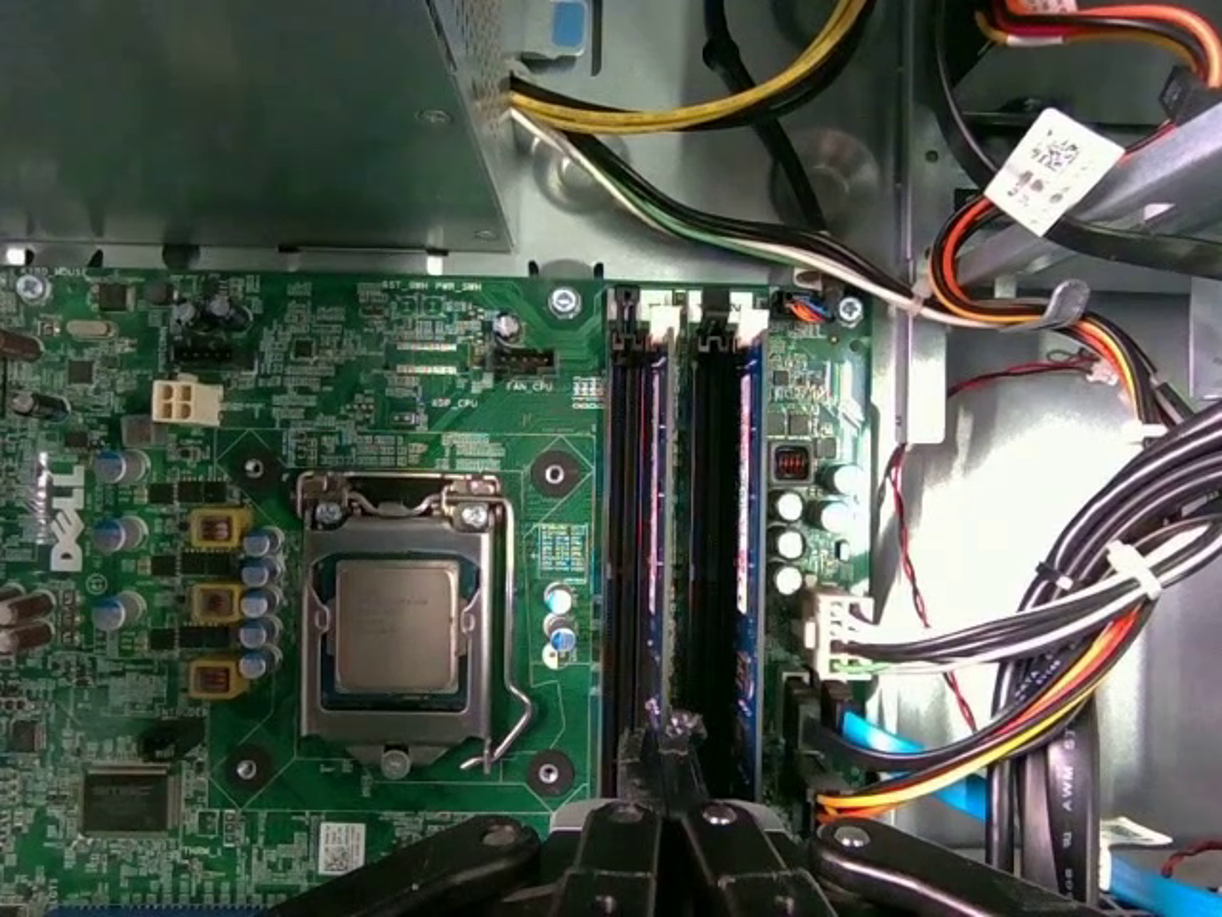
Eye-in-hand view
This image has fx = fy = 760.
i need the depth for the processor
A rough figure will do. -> 0.18 m
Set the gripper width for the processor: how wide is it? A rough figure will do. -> 0.03 m
